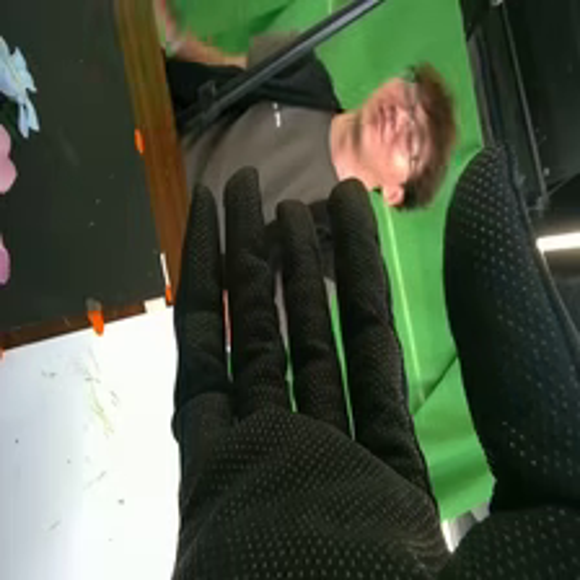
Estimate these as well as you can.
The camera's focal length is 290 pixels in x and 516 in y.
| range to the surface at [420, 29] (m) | 1.41 |
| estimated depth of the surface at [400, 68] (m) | 1.40 |
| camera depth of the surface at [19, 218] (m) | 0.20 |
